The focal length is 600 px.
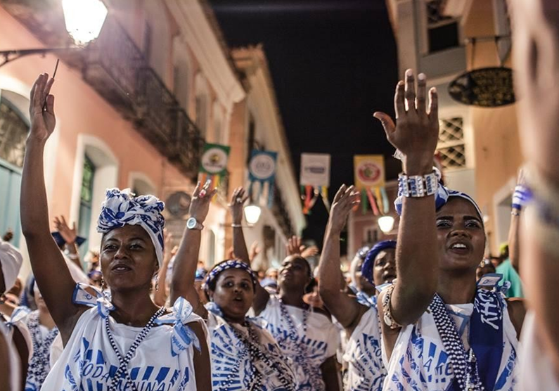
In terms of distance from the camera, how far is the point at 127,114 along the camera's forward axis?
11617 millimetres

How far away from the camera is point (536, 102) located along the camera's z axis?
3.35 feet

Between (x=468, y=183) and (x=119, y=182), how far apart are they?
779 cm

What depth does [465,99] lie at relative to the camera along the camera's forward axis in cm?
952

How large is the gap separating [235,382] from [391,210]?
378 inches

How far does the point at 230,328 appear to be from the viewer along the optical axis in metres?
4.26

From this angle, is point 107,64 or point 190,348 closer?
point 190,348

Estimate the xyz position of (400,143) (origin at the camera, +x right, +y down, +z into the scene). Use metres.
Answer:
(0.37, -0.16, 1.87)

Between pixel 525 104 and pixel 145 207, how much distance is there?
7.07 ft

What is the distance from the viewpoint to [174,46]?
15.1m

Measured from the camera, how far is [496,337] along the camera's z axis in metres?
2.29

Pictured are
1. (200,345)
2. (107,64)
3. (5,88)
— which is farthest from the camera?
(107,64)

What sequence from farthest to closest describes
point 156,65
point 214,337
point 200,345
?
point 156,65, point 214,337, point 200,345

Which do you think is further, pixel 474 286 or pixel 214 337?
pixel 214 337

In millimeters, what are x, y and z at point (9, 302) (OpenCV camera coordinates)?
(-2309, 917, 5152)

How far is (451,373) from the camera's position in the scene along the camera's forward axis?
7.22 feet

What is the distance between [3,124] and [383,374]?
20.0 feet

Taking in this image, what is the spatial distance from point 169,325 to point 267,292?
2762 mm

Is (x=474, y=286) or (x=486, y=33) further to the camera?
(x=486, y=33)

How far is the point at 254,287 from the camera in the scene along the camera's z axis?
470 cm

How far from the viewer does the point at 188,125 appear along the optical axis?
1558 centimetres

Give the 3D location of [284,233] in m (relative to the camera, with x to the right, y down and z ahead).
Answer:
(0.32, 2.51, 39.44)

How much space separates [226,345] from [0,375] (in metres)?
2.01
